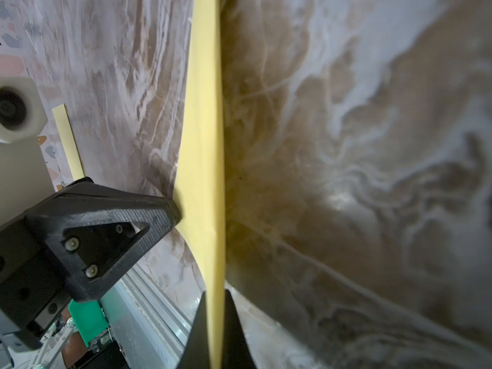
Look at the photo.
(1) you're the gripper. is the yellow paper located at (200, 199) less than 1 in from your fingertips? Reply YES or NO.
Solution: NO.
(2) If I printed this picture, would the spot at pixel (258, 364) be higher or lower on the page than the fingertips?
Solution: Lower.
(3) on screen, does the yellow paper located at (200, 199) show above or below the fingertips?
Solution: Above.
